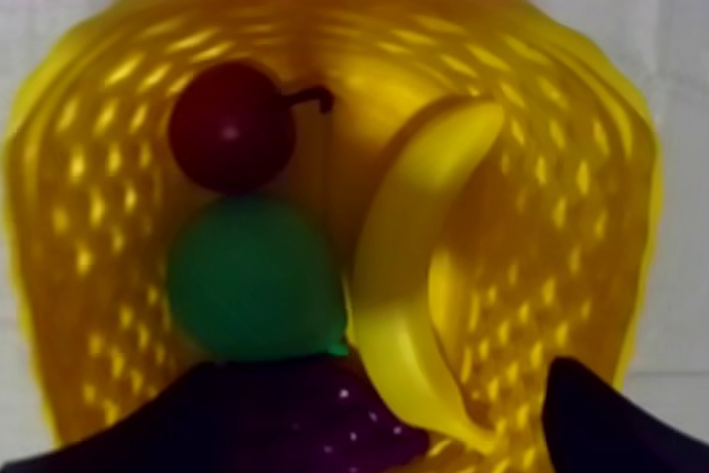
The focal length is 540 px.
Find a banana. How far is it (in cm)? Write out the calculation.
Location: (411, 276)
Opposite edges: (420, 426), (428, 119)
Apparent size = √((428 - 420)² + (426 - 119)²) = 307 px
Actual size ≈ 13.0 cm
Distance from the camera = focal length × actual size / apparent size = 540 × 13.0 / 307 = 22.9 cm
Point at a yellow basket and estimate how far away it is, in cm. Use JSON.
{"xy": [578, 207], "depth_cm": 18.3}
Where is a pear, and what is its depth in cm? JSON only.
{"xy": [254, 276], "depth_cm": 17.5}
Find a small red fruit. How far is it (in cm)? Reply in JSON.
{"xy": [231, 128], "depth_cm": 16.2}
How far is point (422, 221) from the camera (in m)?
0.209
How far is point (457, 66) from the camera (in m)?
0.189
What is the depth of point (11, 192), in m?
0.103
